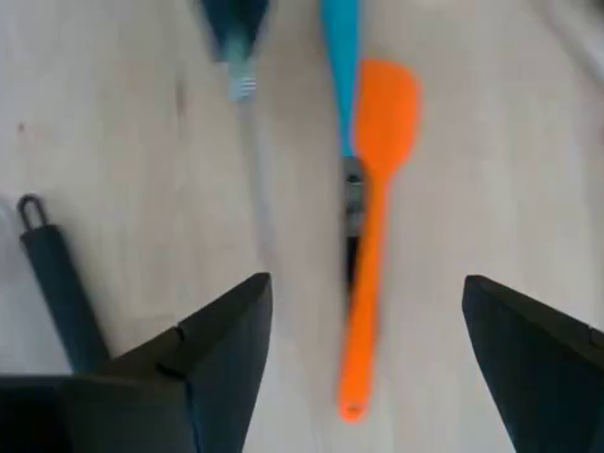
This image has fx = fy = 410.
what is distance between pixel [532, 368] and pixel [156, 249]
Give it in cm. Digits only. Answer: 20.8
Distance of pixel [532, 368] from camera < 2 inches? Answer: no
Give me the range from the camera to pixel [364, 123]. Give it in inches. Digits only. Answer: 9.3
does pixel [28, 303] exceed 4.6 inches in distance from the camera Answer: yes
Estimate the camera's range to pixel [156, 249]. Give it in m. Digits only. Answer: 0.239
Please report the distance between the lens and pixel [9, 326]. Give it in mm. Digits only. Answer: 235
